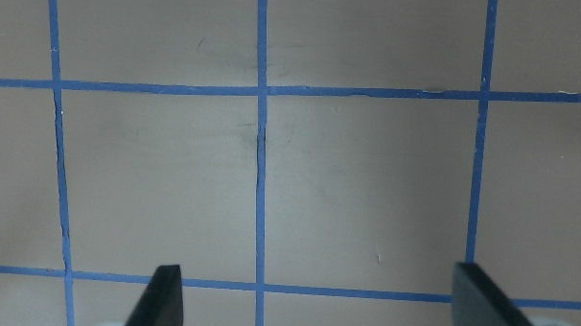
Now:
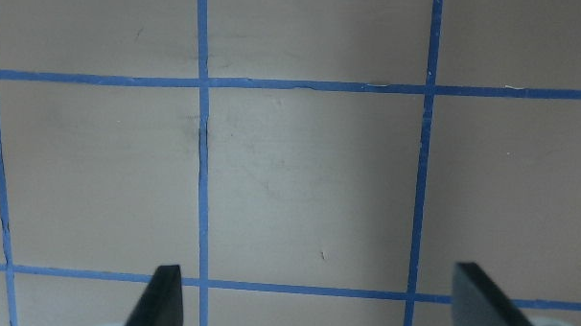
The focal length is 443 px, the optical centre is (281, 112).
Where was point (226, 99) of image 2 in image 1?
[284, 106]
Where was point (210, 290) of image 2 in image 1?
[266, 294]
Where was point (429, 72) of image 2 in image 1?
[483, 78]
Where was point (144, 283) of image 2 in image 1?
[201, 288]
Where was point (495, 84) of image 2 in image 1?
[548, 90]
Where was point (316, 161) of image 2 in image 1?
[372, 166]
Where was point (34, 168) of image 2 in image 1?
[96, 175]
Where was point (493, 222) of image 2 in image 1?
[547, 225]
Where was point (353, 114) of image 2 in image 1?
[408, 120]
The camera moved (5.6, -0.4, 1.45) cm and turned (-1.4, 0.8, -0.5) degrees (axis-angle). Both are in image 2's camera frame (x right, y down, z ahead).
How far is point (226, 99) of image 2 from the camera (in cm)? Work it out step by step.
In image 1: (284, 106)
Lens distortion: small
Without the rotation = (284, 106) rotated by (1.4, -0.8, 0.5) degrees = (278, 95)
Parallax in x = 278 - 226 = 52 px
Pixels from centre = 278 - 281 = -3 px
Depth = (focal length * move right - pixels from centre * move ahead) / parallax = (443 * 5.6 - (-3) * 1.45) / 52 = (2480.8 - (-4.35)) / 52 = 2485.15 / 52 = 47.8 cm
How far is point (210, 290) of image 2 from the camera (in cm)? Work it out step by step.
In image 1: (266, 294)
Lens distortion: small
Without the rotation = (266, 294) rotated by (1.4, -0.8, 0.5) degrees = (258, 281)
Parallax in x = 258 - 210 = 48 px
Pixels from centre = 258 - 281 = -23 px
Depth = (focal length * move right - pixels from centre * move ahead) / parallax = (443 * 5.6 - (-23) * 1.45) / 48 = (2480.8 - (-33.35)) / 48 = 2514.15 / 48 = 52.4 cm
